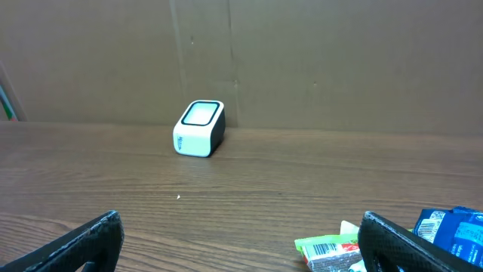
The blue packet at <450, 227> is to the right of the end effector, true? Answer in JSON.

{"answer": true}

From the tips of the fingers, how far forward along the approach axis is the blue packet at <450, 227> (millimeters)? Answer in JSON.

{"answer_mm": 76}

